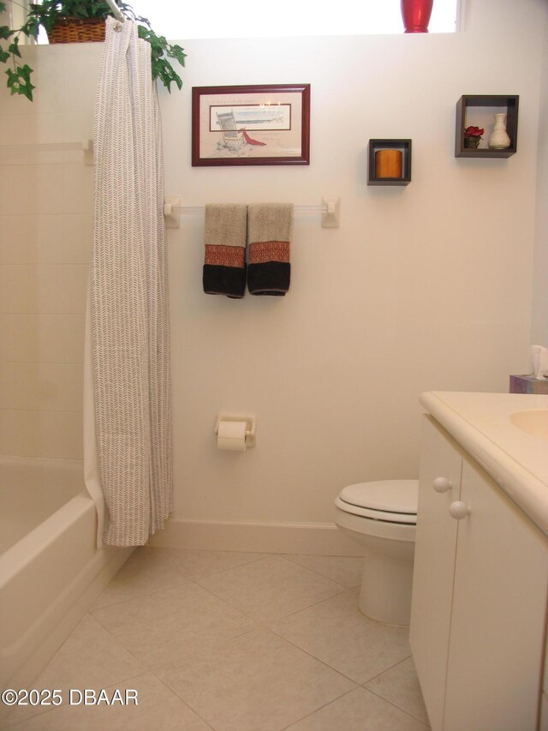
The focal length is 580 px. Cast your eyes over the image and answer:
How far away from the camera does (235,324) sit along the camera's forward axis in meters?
2.37

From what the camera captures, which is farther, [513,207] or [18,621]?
[513,207]

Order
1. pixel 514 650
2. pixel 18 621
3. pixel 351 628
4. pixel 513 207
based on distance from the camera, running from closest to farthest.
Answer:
1. pixel 514 650
2. pixel 18 621
3. pixel 351 628
4. pixel 513 207

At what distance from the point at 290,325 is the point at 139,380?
26.5 inches

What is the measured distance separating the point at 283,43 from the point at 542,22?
3.16 feet

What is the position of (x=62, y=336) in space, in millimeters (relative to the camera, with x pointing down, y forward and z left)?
(-109, 2188, 794)

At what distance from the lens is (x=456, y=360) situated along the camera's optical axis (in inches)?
90.7

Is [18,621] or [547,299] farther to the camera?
[547,299]

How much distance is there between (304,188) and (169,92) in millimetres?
650

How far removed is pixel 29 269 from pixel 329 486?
1.46 metres

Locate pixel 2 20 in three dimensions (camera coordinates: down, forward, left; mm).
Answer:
(-1187, 2014, 934)

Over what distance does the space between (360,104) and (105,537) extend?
186 centimetres

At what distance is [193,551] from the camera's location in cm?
242

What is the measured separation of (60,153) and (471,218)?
157cm

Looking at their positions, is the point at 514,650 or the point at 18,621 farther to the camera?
the point at 18,621

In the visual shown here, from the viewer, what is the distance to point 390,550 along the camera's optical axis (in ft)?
5.93

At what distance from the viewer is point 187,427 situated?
95.7 inches

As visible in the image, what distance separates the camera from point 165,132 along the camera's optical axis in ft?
7.65

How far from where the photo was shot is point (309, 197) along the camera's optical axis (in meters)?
2.30

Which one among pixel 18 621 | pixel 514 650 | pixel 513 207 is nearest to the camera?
pixel 514 650

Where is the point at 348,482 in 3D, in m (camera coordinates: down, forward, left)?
(0.48, 2.39, -0.31)

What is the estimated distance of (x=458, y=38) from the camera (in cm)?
220

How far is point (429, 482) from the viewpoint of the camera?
1.38 m
